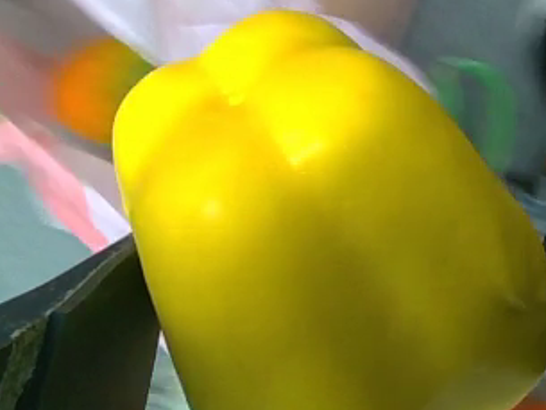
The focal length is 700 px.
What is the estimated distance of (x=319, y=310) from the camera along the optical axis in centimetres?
10.6

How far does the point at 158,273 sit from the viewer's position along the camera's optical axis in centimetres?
11.6

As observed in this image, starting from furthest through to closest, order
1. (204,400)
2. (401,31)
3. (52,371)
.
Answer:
1. (401,31)
2. (204,400)
3. (52,371)

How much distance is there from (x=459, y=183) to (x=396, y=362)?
31mm

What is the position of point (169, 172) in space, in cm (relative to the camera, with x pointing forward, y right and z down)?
(11.4, -1.6, -0.5)

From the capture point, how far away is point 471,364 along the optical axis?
11.5 cm

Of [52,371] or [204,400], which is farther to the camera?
[204,400]

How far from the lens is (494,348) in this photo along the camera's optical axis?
0.384 ft

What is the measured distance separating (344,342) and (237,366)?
0.057ft

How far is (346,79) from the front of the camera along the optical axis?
0.11 meters

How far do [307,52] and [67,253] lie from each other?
33.7 centimetres

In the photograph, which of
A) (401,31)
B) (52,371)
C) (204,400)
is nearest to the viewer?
(52,371)

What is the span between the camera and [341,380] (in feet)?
0.36

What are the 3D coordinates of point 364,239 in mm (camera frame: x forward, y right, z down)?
(106, 14, 5)

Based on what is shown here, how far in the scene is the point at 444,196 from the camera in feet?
0.37

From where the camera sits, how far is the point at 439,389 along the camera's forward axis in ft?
0.38

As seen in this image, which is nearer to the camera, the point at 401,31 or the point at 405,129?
the point at 405,129

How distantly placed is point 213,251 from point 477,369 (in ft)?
0.16

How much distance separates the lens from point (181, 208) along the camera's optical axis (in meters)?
0.11

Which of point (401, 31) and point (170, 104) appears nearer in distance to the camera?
point (170, 104)

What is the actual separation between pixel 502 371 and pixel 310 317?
4.0 cm

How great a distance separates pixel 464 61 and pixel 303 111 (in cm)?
29.4

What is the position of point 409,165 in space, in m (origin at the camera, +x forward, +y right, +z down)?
(0.109, 0.022, -0.006)
